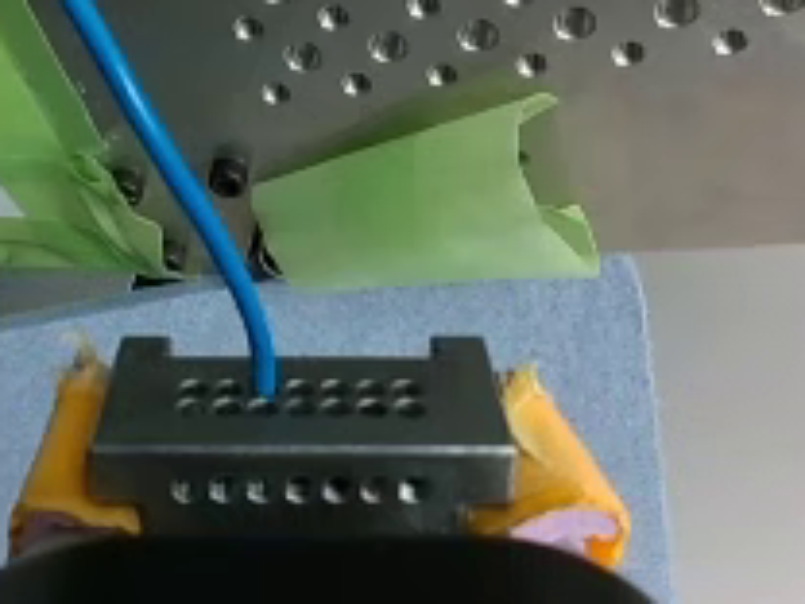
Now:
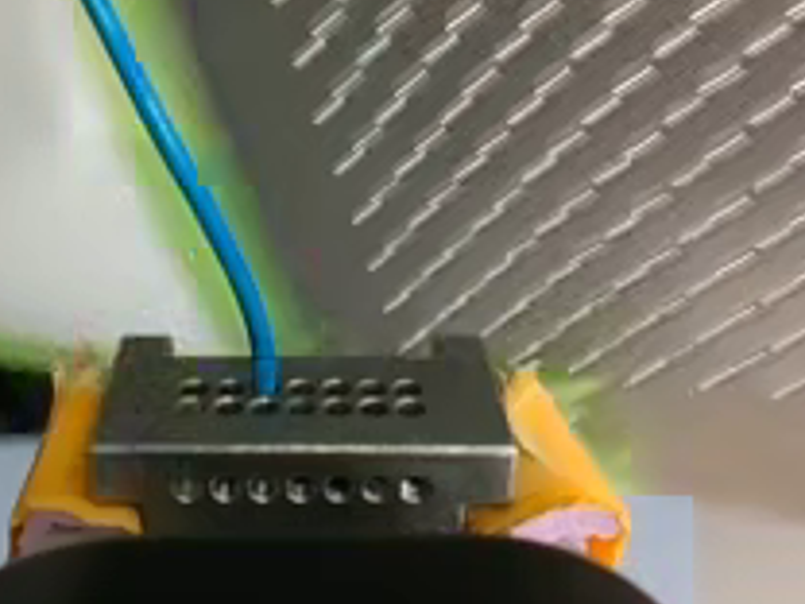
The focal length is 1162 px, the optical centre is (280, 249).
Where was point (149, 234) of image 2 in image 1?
out of view
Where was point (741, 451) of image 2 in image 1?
[738, 162]
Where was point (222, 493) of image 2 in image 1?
moved
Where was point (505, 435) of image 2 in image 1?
on the gripper
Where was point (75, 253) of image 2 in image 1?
out of view
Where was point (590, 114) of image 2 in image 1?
out of view
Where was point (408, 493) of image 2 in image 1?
moved
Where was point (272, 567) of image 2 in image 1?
on the gripper
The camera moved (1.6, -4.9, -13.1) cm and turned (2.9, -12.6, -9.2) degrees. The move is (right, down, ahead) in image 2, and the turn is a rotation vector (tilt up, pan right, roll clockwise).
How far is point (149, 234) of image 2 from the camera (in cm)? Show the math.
In image 1: out of view, so can't triangulate
Depth by eye ≈ 42.7 cm
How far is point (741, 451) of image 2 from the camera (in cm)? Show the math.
In image 1: (738, 162)
Lens distortion: small
Without the rotation = (738, 162) rotated by (-2.9, 12.6, 9.2) degrees = (1070, 320)
Parallax in x = 1070 - 741 = 329 px
Pixels from centre = 1070 - 280 = 790 px
Depth = (focal length * move right - pixels from centre * move ahead) / parallax = (1162 * 1.6 - 790 * (-13.1)) / 329 = (1859.2 - (-10349)) / 329 = 12208.2 / 329 = 37.1 cm
